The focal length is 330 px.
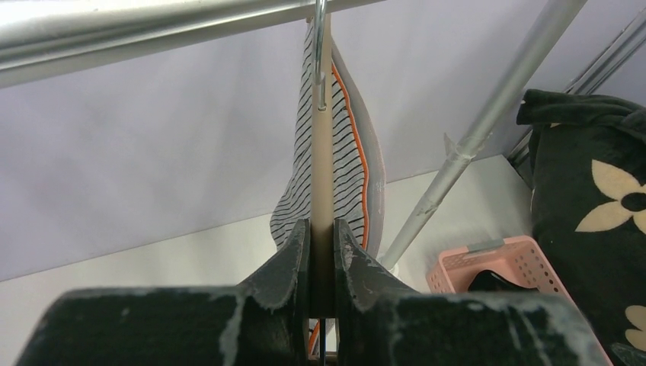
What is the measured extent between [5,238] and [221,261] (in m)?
0.294

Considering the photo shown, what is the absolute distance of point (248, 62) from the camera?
1.248ft

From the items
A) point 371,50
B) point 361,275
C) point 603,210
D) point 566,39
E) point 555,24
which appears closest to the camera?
point 361,275

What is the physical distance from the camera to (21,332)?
0.479 metres

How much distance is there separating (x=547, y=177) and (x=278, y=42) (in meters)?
0.563

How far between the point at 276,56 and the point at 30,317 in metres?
0.533

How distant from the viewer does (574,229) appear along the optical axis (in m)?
0.564

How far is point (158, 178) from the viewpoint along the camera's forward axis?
0.471 metres

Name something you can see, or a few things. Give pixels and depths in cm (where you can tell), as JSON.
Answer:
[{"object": "hanger", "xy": [323, 168]}, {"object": "grey striped underwear", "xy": [349, 160], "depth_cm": 16.7}]

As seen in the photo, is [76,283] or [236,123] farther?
[76,283]

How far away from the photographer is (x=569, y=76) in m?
0.666

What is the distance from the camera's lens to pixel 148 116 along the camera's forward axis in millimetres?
385

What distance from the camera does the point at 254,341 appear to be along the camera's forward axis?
4.0cm

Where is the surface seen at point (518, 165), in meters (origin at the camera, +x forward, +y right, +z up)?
(0.846, 0.492, 0.049)

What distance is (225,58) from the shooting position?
1.201ft

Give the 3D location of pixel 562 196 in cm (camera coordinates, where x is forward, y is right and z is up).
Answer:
(58.9, 42.3, -2.2)

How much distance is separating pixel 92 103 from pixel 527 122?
69.5 centimetres

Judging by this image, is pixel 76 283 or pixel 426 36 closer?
pixel 426 36
